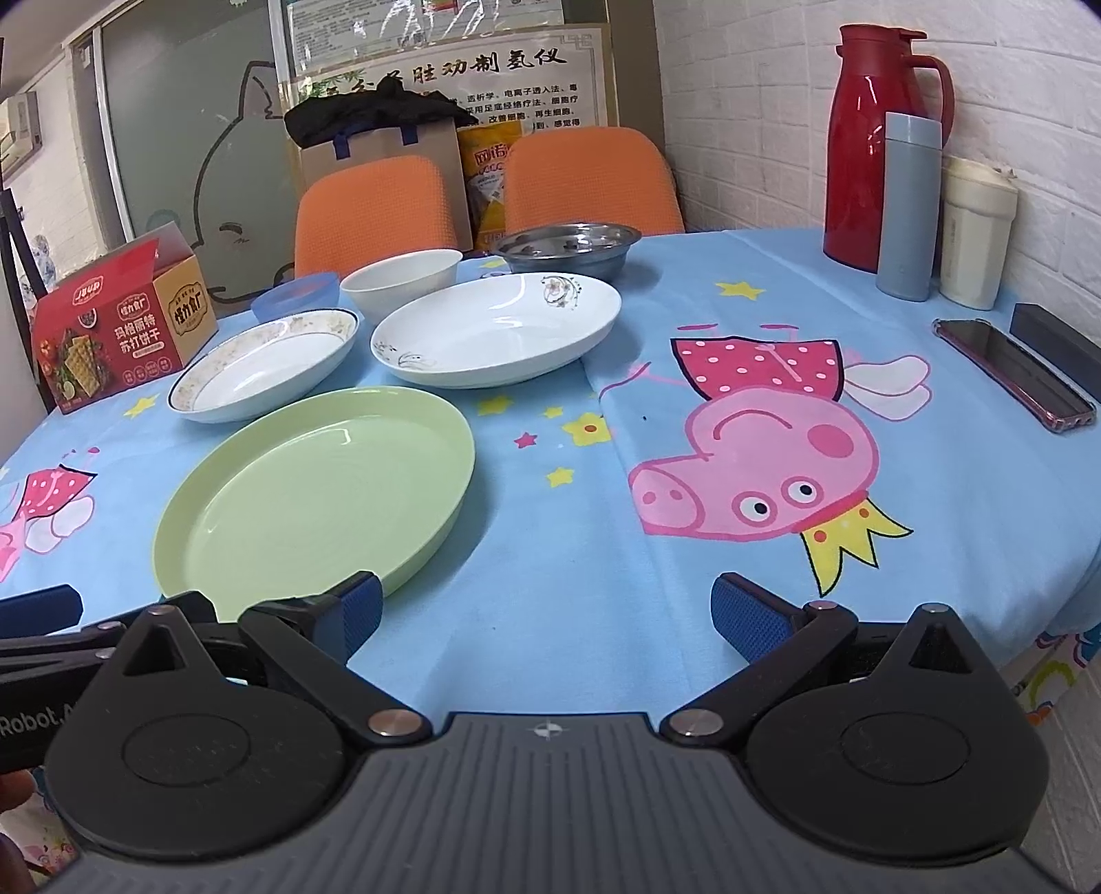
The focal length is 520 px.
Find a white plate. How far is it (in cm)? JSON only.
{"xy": [502, 330], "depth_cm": 39.0}
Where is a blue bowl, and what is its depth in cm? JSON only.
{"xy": [292, 302], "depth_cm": 42.1}
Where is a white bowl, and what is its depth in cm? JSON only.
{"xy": [399, 290], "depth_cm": 38.8}
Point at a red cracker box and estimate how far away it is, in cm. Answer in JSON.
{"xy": [128, 321], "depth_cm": 40.0}
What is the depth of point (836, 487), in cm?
21.1
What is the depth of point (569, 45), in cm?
108.3
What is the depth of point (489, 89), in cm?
115.2
